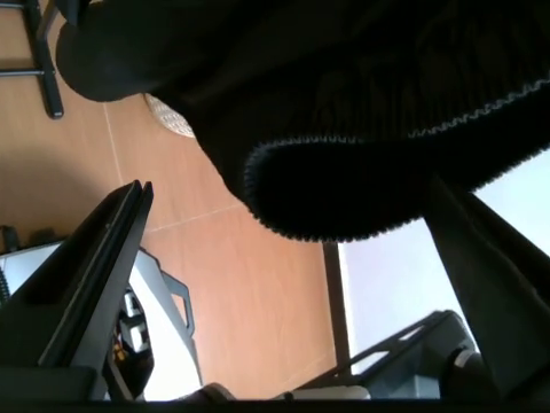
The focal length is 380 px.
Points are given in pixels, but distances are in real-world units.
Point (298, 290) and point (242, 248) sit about 37 centimetres from each other.
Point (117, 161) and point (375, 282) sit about 108 centimetres from each other.
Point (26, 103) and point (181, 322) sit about 72 centimetres from each other.
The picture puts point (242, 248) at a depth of 144 centimetres.
